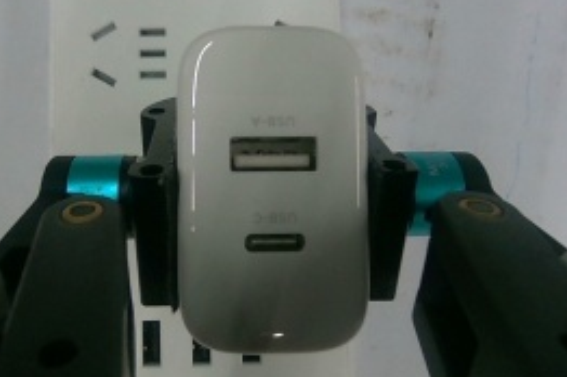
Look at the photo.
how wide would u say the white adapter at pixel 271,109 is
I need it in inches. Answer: ~1.4 in
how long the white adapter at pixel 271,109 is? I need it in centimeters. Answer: ~6.3 cm
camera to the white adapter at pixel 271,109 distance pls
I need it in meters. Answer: ~0.092 m
